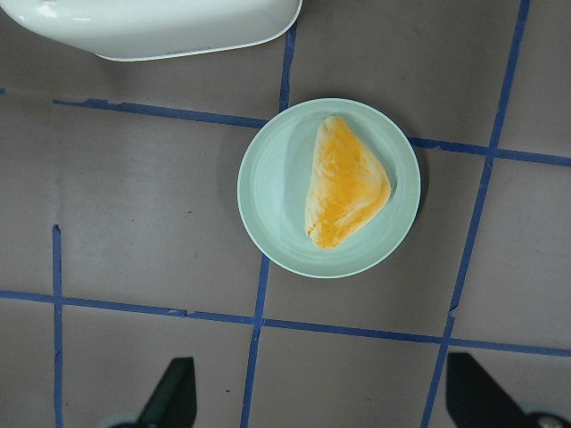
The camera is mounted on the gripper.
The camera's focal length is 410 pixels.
State the lateral offset of the green plate at (267, 223) with respect to the gripper tips.
Answer: Estimate: 0.036 m left.
Say whether the triangular pastry at (344, 183) is left of the gripper.
Answer: Nope.
In image space from the wrist cam, does the gripper go up or down toward the triangular pastry at (344, 183)?
Answer: Shift up, then it points at the triangular pastry at (344, 183).
How much farther forward along the approach axis is the triangular pastry at (344, 183) than the fingertips?
Answer: 0.270 m from the fingertips.
In this picture, how far from the camera is the green plate at (267, 223)?
Answer: It's 0.471 m away.
